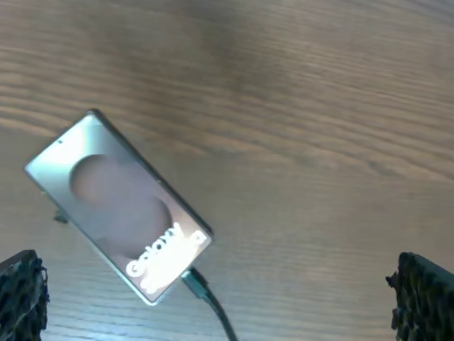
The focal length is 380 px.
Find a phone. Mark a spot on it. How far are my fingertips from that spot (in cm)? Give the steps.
Where the fingertips would meet: at (226, 274), depth ~ 9.5 cm
Phone: at (148, 234), depth ~ 33.4 cm
Forward = object depth - fingertip depth = 33.4 - 9.5 = 23.9 cm
Right of the fingertips ~ -7.1 cm
Down from the fingertips ~ 4.9 cm
Distance = sqrt(forward**2 + right**2 + down**2) = sqrt(23.9**2 + (-7.1)**2 + 4.9**2) = 25.4 cm
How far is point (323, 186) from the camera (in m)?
0.383
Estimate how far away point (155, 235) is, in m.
0.335
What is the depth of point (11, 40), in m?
0.359
